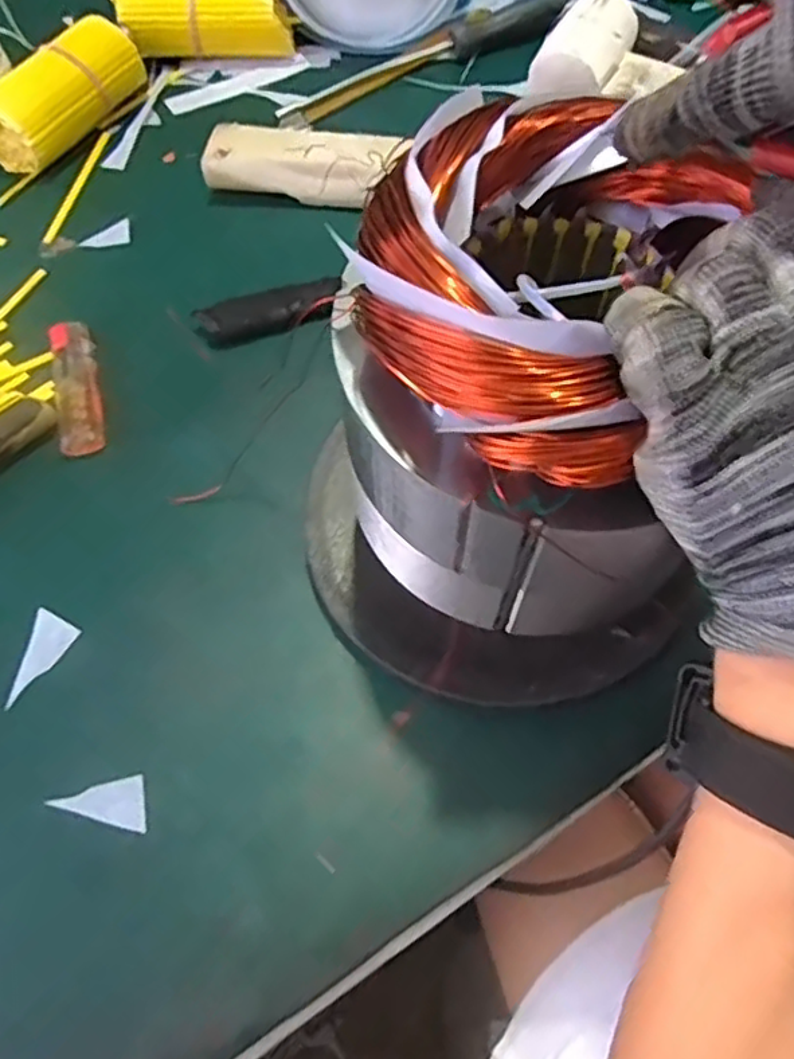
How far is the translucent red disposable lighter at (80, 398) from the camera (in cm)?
43.8
